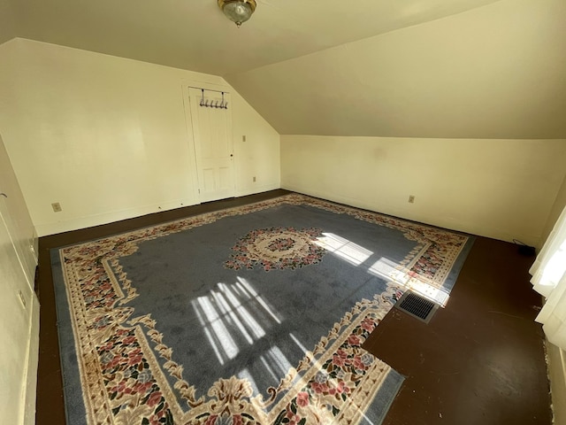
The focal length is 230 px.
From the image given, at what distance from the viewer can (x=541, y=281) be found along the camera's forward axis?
1.47 m

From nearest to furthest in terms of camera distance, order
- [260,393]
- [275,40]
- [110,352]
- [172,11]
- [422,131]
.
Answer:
[260,393], [110,352], [172,11], [275,40], [422,131]

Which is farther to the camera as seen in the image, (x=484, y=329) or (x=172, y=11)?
(x=172, y=11)

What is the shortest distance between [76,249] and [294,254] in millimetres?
2581

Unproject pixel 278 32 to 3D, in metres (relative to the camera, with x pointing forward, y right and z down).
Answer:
(2.35, -0.05, -1.81)

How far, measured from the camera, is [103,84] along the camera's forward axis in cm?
319

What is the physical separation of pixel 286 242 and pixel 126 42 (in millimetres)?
3024

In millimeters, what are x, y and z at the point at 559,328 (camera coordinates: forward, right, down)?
(1134, 1341, 560)

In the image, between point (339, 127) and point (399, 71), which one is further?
point (339, 127)

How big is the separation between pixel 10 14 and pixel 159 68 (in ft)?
5.49

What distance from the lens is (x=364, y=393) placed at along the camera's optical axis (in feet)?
4.28

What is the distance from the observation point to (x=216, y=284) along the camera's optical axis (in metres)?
2.19

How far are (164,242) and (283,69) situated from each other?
287 cm

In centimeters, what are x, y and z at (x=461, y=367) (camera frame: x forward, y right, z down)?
(145, 111, 96)

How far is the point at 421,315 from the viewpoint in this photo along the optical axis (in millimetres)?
1875

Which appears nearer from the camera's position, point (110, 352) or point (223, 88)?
point (110, 352)

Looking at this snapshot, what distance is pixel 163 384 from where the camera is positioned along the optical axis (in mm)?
1339

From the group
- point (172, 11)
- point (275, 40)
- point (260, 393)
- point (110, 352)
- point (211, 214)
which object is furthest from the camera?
point (211, 214)

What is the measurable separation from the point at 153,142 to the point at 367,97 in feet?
10.9

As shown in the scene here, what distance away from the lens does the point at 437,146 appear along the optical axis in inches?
134

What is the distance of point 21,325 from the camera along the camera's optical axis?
56.9 inches

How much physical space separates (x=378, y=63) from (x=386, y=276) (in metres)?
2.31

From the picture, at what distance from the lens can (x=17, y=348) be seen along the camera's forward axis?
1.27 meters
